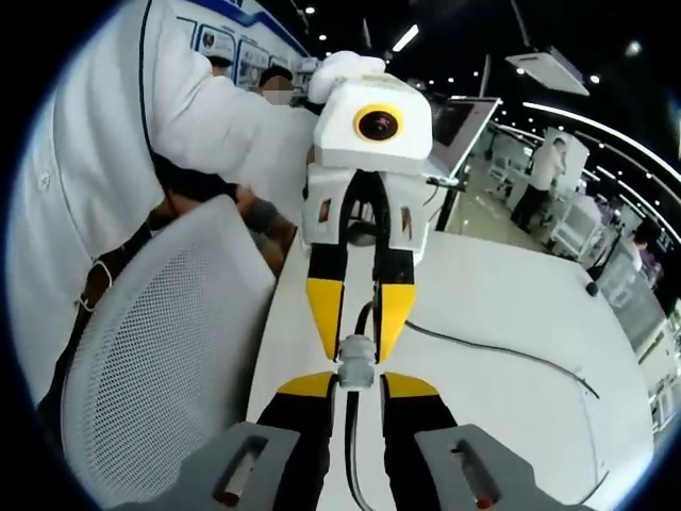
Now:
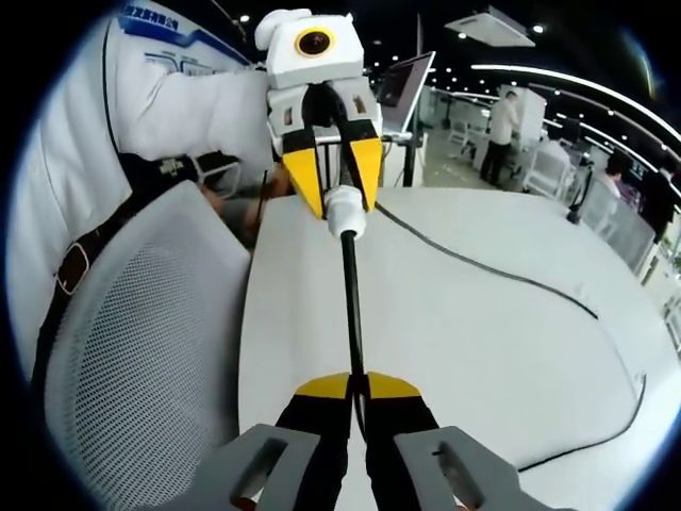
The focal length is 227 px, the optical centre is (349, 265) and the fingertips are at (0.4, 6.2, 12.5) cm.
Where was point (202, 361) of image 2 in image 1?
[218, 377]
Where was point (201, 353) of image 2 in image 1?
[217, 373]
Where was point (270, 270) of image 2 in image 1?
[294, 302]
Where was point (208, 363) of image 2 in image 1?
[223, 380]
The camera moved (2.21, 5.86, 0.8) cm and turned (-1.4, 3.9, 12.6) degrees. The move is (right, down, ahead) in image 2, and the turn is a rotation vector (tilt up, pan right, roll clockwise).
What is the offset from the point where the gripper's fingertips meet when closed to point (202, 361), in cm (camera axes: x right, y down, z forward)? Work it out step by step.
Same point in image 1: (218, 377)
Lens distortion: too large to triangulate
Depth ≈ 19.5 cm
Right of the camera ≈ -16.1 cm
Down from the camera ≈ 10.6 cm
From the fingertips = (right, down, depth) − fingertips = (-16.1, 10.6, 19.5) − (0.4, 6.2, 12.5) = (-16.5, 4.4, 7.0) cm
Is that point where the fingertips would close? no
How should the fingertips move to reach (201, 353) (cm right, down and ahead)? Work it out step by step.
Same point in image 1: (217, 373)
Lens distortion: too large to triangulate
Depth ≈ 19.9 cm
Right of the camera ≈ -16.4 cm
Down from the camera ≈ 9.9 cm
From the fingertips = (right, down, depth) − fingertips = (-16.4, 9.9, 19.9) − (0.4, 6.2, 12.5) = (-16.8, 3.7, 7.4) cm
Is that point where the fingertips would close? no
